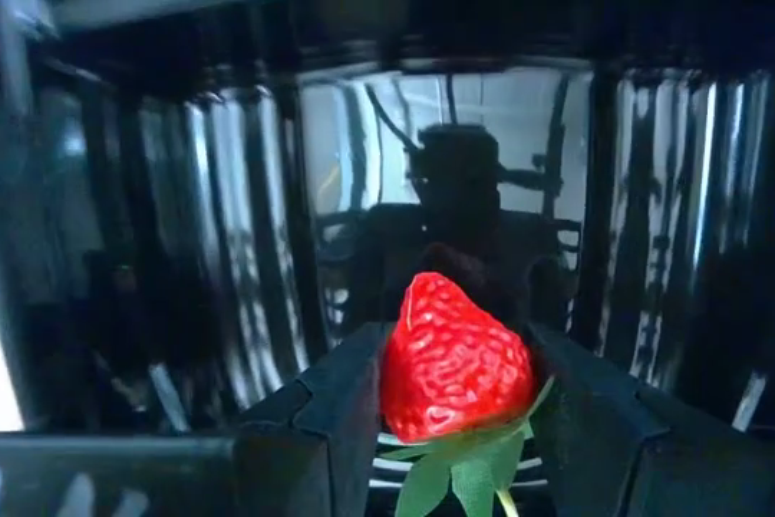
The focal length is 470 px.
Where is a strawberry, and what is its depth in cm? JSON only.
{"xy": [458, 374], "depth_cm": 8.8}
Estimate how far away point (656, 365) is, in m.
0.11
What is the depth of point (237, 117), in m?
0.11
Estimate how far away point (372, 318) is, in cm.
11.9
